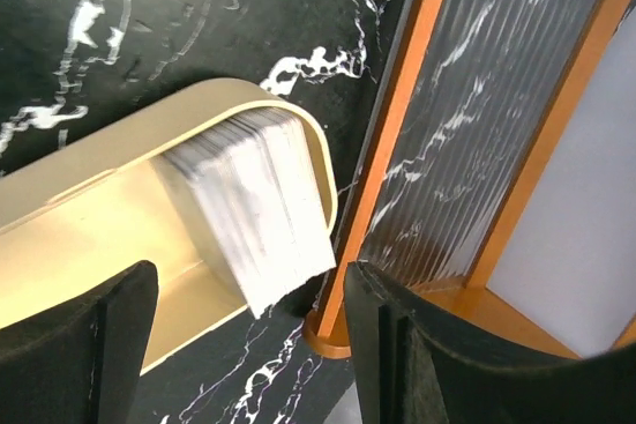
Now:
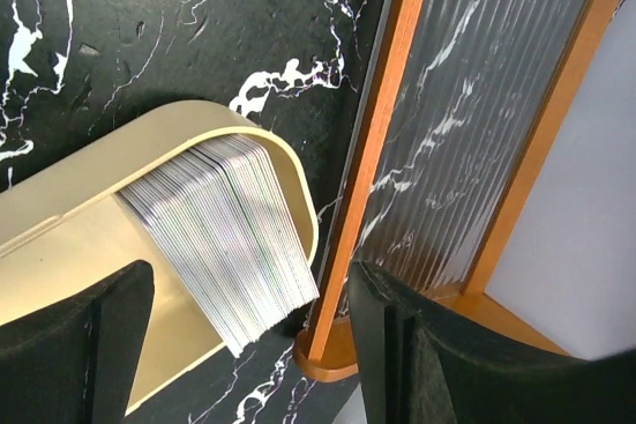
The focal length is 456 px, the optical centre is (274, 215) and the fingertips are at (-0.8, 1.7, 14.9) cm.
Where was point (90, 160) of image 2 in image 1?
[139, 124]
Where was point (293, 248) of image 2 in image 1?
[316, 215]
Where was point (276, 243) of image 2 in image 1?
[302, 209]
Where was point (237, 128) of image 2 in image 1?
[272, 102]
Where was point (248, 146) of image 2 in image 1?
[283, 117]
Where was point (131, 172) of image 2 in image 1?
[175, 136]
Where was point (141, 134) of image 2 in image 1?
[185, 104]
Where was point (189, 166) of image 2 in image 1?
[229, 133]
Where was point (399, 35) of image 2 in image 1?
[419, 31]
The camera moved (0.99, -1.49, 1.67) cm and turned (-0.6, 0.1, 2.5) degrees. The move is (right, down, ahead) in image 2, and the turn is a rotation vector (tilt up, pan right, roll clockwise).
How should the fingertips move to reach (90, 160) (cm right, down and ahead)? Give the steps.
In image 1: (139, 124)
Lens distortion: small
Without the rotation = (139, 124) rotated by (0.6, -0.1, -2.5) degrees = (134, 125)
Shift in x = 134 - 90 = 44 px
Pixels from centre = 134 - 274 = -140 px
Depth = (focal length · move right - pixels from centre · move ahead) / shift = (456 · 0.99 - (-140) · 1.67) / 44 = (451.44 - (-233.8)) / 44 = 685.24 / 44 = 15.6 cm
Right of the camera = (x - centre x) · depth / focal length = (90 - 274) · 15.6 / 456 = -6.3 cm
Down from the camera = (y - centre y) · depth / focal length = (160 - 215) · 15.6 / 456 = -1.9 cm
From the fingertips = (right, down, depth) - fingertips = (-6.3, -1.9, 15.6) - (-0.8, 1.7, 14.9) = (-5.5, -3.6, 0.7) cm
Is that point where the fingertips would close? no
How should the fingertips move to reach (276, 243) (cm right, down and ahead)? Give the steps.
In image 1: (302, 209)
Lens distortion: small
Without the rotation = (302, 209) rotated by (0.6, -0.1, -2.5) degrees = (301, 203)
Shift in y = 203 - 243 = -40 px
Pixels from centre = 203 - 215 = -12 px
Depth = (focal length · move down - pixels from centre · move ahead) / shift = (456 · (-1.49) - (-12) · 1.67) / (-40) = (-679.44 - (-20.04)) / (-40) = -659.4 / (-40) = 16.5 cm
Right of the camera = (x - centre x) · depth / focal length = (276 - 274) · 16.5 / 456 = 0.1 cm
Down from the camera = (y - centre y) · depth / focal length = (243 - 215) · 16.5 / 456 = 1.0 cm
From the fingertips = (right, down, depth) - fingertips = (0.1, 1.0, 16.5) - (-0.8, 1.7, 14.9) = (0.9, -0.7, 1.6) cm
Is that point where the fingertips would close? no
